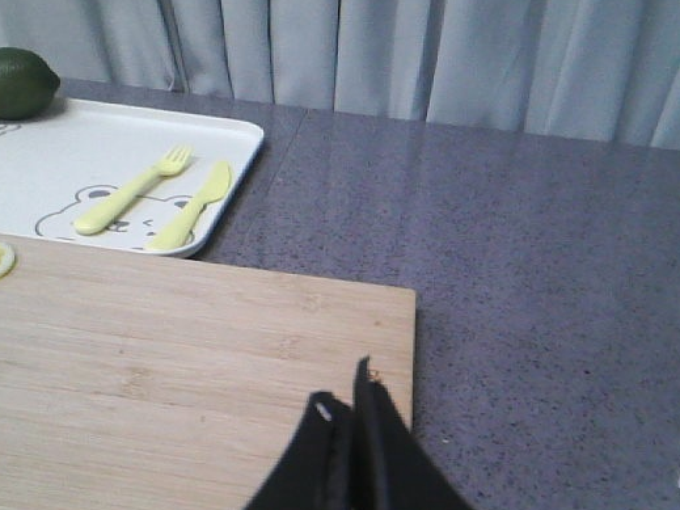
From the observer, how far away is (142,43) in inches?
29.40

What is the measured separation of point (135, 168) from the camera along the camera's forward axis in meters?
0.573

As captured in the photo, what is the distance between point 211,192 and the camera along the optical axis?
541 millimetres

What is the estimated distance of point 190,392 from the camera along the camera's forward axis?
0.327 metres

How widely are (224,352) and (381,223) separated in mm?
218

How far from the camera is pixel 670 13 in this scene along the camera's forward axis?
0.664 m

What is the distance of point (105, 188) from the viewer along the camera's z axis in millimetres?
536

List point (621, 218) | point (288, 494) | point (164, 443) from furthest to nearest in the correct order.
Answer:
point (621, 218)
point (164, 443)
point (288, 494)

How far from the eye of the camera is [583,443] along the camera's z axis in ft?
1.125

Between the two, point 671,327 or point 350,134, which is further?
point 350,134

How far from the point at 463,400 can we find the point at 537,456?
4.9 cm

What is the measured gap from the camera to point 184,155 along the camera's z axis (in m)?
0.593

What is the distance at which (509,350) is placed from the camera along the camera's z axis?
1.325 feet

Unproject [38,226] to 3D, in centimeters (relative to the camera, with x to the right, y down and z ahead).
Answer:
(-22.1, -2.1, 47.7)

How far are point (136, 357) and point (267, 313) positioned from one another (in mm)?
79

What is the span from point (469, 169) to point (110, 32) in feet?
1.453

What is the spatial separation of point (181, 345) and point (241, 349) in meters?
0.033

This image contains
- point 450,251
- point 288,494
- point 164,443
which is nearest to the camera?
point 288,494

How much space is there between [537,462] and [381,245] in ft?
0.713

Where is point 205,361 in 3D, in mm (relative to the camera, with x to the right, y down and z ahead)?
(-73, 57, 348)

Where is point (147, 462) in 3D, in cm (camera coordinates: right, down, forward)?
(-8.6, 9.2, 28.9)

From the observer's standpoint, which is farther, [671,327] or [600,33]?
[600,33]

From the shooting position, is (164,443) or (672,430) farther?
(672,430)
